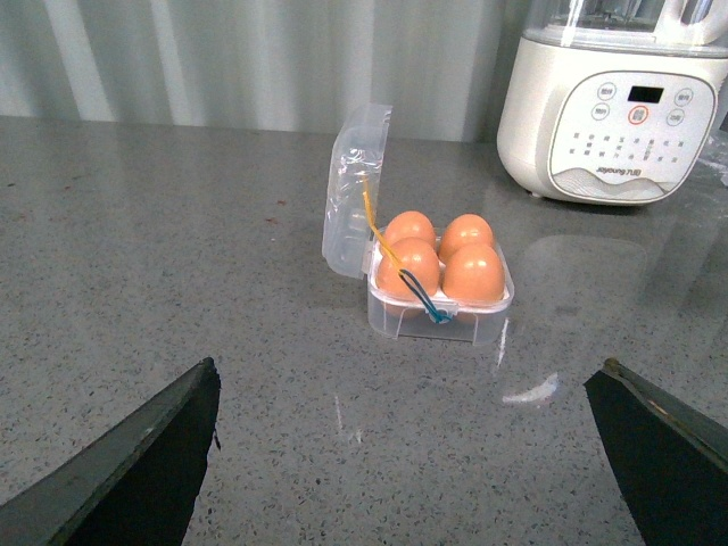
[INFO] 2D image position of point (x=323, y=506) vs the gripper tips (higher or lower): lower
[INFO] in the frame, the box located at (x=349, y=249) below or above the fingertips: above
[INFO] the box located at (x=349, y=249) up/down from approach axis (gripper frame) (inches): 2.3 down
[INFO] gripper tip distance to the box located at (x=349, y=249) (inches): 7.5
